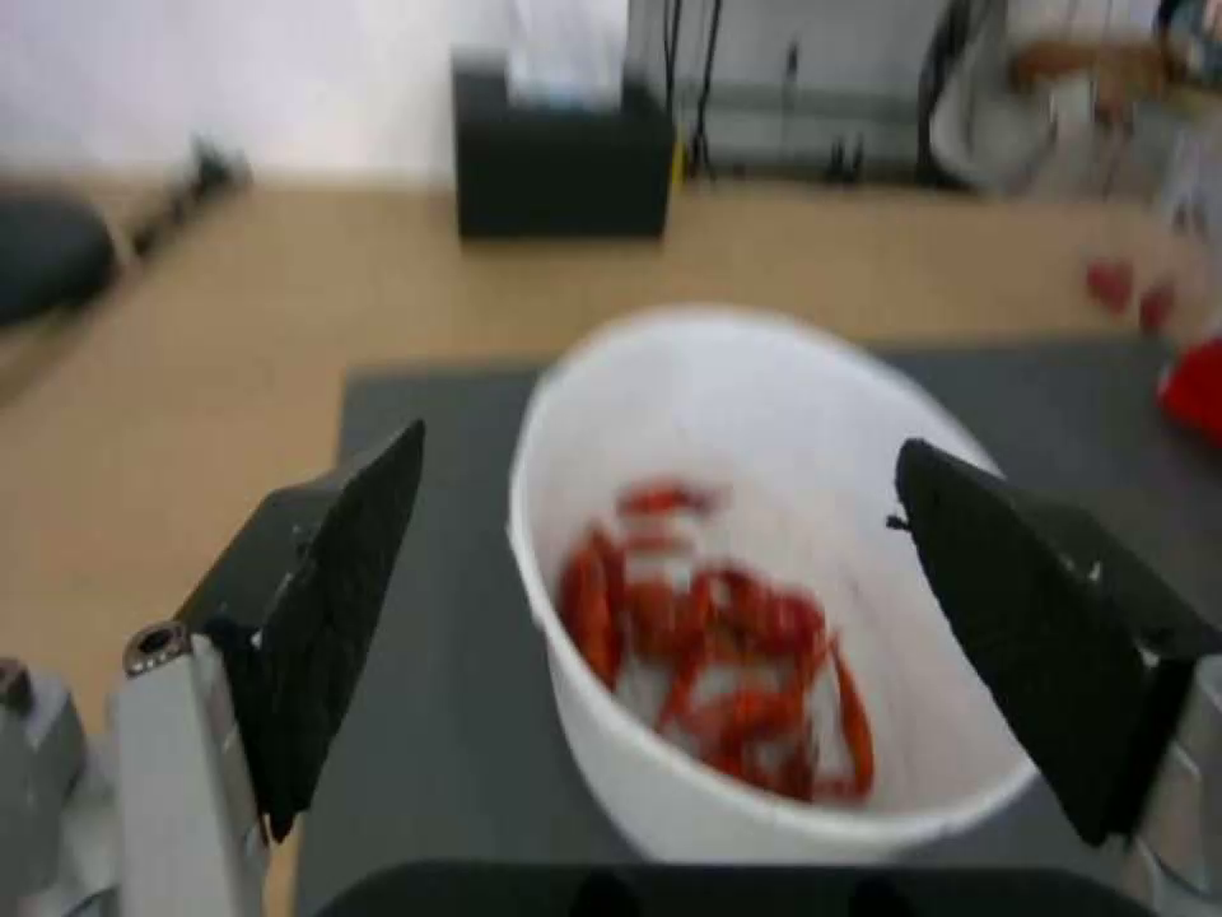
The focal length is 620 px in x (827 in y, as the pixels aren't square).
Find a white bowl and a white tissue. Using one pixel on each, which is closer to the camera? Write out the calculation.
White bowl: at (752, 403), depth ~ 35.2 cm
White tissue: at (570, 42), depth ~ 55.3 cm
Compare the depths: 35.2 < 55.3
Closer to the camera: white bowl
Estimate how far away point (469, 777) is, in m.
0.264
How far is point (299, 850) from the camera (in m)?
0.238
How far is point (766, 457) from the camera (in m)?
0.357
